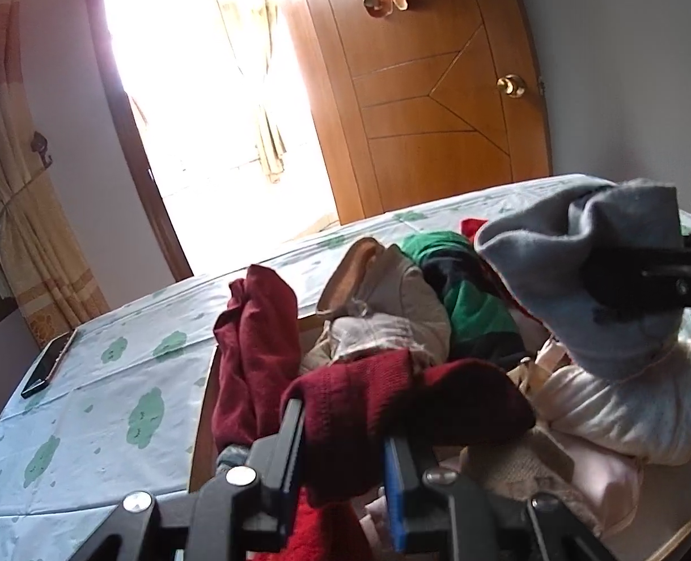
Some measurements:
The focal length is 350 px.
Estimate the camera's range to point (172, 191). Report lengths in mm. I'd estimate 2326 mm.
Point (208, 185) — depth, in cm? I'd say 249.0 cm.
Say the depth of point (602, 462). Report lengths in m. Approximately 0.109 m.
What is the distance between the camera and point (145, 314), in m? It's 0.455 m away.
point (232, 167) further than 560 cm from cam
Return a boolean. false
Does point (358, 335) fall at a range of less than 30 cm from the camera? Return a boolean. true
